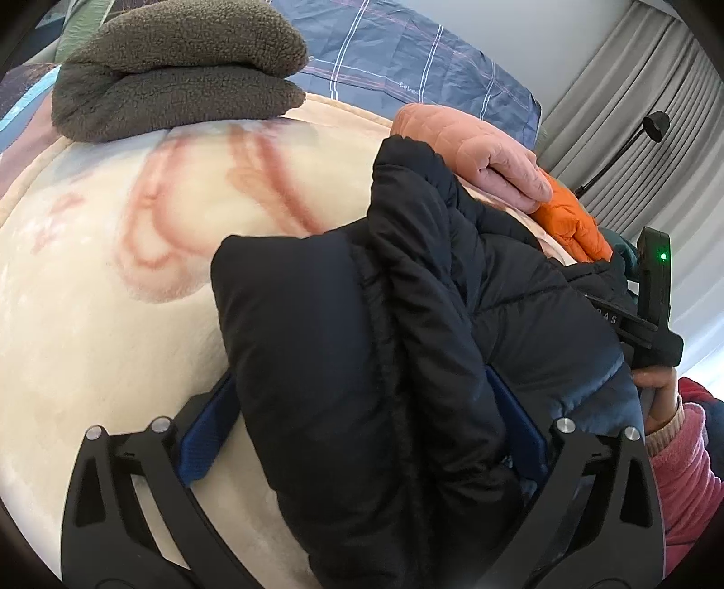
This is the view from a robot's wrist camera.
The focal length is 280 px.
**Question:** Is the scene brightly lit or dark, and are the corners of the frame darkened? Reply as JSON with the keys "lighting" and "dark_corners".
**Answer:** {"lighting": "bright", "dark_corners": true}

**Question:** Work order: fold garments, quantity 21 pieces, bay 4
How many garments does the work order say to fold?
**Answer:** 21 pieces

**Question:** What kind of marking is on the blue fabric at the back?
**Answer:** Thin pale stripes

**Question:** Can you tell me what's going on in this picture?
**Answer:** A two-jawed gripper is at a padded black garment on a bed with a cream blanket, with other folded soft items nearby and a hand holding a black device at the right.

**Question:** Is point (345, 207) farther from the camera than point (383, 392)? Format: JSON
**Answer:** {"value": true}

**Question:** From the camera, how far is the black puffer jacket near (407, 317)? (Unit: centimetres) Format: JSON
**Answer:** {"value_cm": 8.6}

